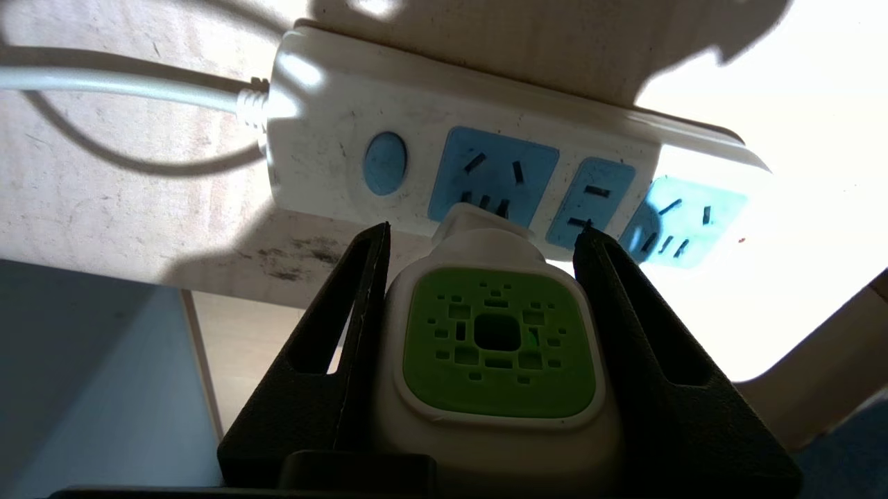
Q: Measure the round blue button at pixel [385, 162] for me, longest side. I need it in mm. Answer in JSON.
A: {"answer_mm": 21}
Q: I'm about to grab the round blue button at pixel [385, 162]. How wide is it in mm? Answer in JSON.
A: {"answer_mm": 14}
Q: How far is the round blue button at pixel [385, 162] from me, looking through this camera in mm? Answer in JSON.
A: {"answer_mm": 144}
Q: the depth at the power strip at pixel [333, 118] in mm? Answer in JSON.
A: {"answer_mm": 138}
